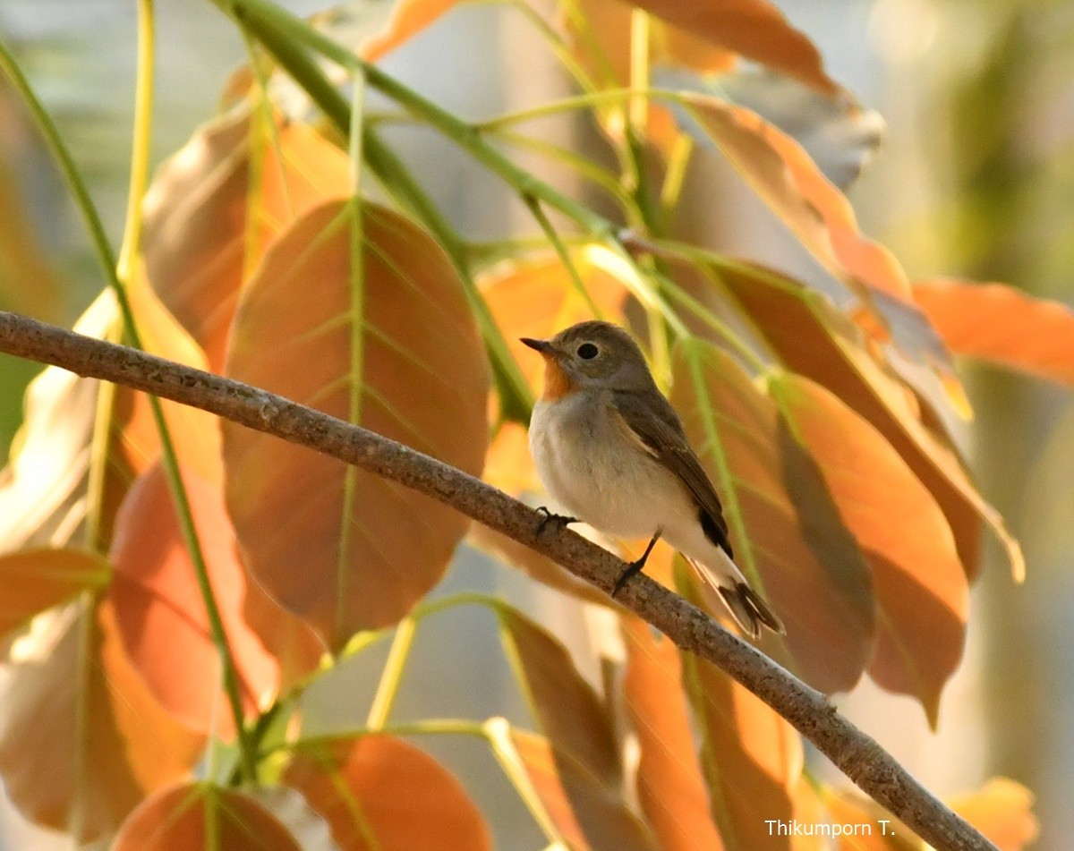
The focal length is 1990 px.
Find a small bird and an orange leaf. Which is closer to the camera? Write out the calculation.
Small bird: at (632, 461), depth ≈ 60.0 cm
Orange leaf: at (365, 379), depth ≈ 50.1 cm
Depths: 50.1 < 60.0
Answer: orange leaf
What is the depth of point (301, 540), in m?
0.481
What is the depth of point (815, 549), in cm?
50.2
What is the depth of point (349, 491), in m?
0.490
